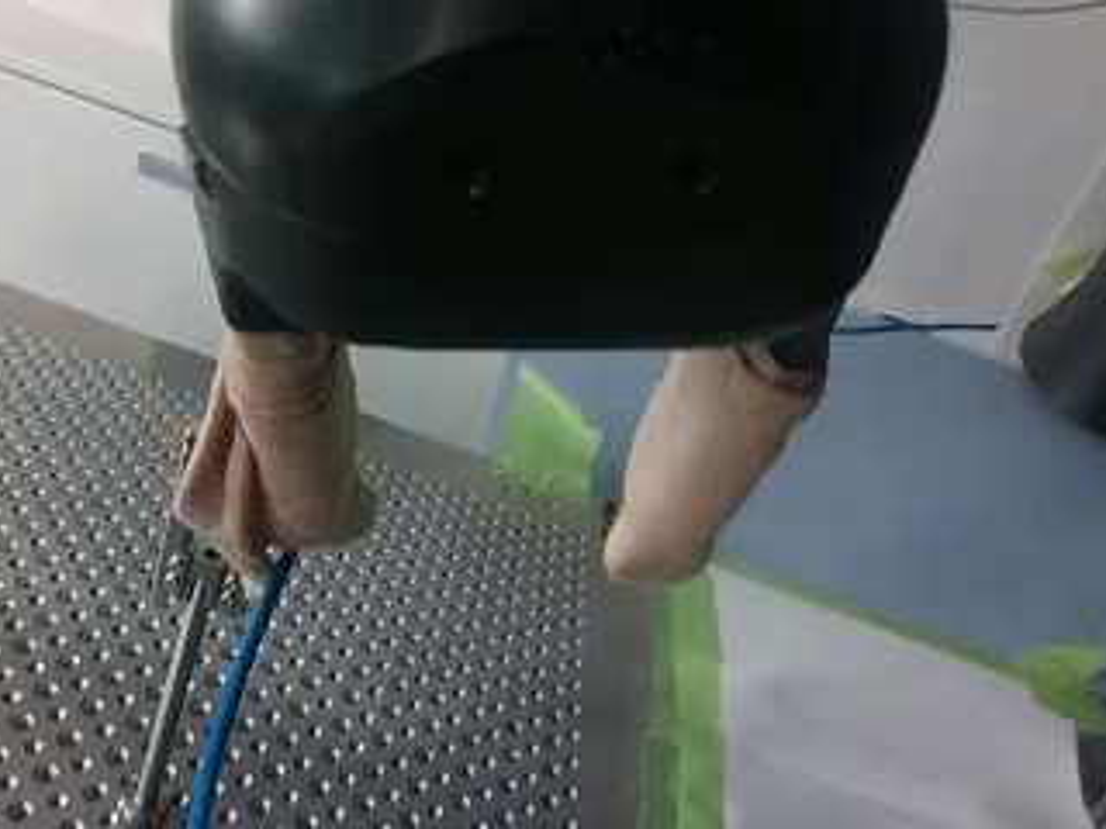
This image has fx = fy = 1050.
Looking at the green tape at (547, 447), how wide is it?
about 2.9 inches
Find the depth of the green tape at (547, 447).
about 31.1 inches
